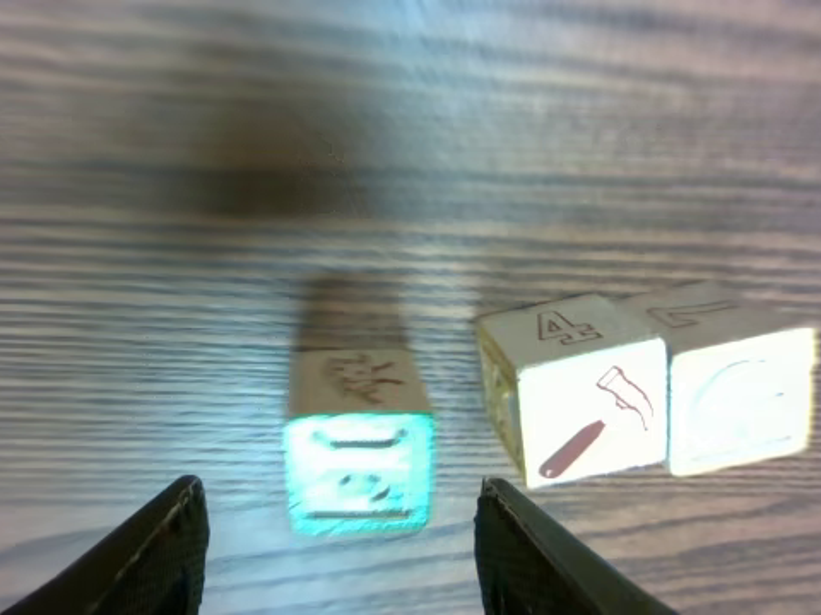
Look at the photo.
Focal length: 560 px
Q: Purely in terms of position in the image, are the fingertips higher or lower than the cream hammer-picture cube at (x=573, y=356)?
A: lower
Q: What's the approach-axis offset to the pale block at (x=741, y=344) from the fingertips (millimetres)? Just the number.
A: 25
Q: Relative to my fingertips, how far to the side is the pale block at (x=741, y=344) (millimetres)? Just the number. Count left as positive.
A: -80
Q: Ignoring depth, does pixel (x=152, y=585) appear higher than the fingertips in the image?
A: no
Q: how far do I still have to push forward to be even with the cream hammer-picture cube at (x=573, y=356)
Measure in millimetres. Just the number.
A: 23
